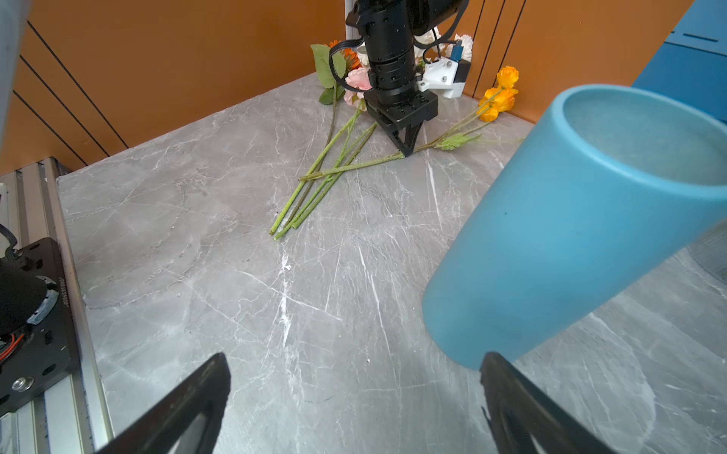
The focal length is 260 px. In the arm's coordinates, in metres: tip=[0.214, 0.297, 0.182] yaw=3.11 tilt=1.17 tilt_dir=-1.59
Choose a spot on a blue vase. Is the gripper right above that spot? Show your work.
Blue vase: at (570, 235)
Spot straight below the gripper: (358, 413)
Error right in the picture ≈ 0.095 m
Error up in the picture ≈ 0.042 m
Picture right, in the arm's axes = (cos(yaw), sin(yaw)) = (cos(3.11), sin(3.11)) = (-1.000, 0.032)
Picture up, in the arm's axes = (-sin(yaw), cos(yaw)) = (-0.032, -1.000)
Move = error right × picture right + error up × picture up = 0.095 × (-1.000, 0.032) + 0.042 × (-0.032, -1.000) = (-0.096, -0.039) m
New position = tip + move = (0.214, 0.297) + (-0.096, -0.039) = (0.118, 0.258) m
Length of the move = √((-0.096)² + (-0.039)²) = 0.104 m
Lined up (within 0.02 m)? 0.104 ≥ 0.02, so no
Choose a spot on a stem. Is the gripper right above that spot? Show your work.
Stem: at (363, 164)
Spot straight below the gripper: (358, 413)
Error right in the picture ≈ 0.014 m
Error up in the picture ≈ 0.316 m
Picture right, in the arm's axes = (cos(yaw), sin(yaw)) = (cos(3.11), sin(3.11)) = (-1.000, 0.032)
Picture up, in the arm's axes = (-sin(yaw), cos(yaw)) = (-0.032, -1.000)
Move = error right × picture right + error up × picture up = 0.014 × (-1.000, 0.032) + 0.316 × (-0.032, -1.000) = (-0.024, -0.316) m
New position = tip + move = (0.214, 0.297) + (-0.024, -0.316) = (0.190, -0.019) m
Length of the move = √((-0.024)² + (-0.316)²) = 0.317 m
Lined up (within 0.02 m)? 0.317 ≥ 0.02, so no
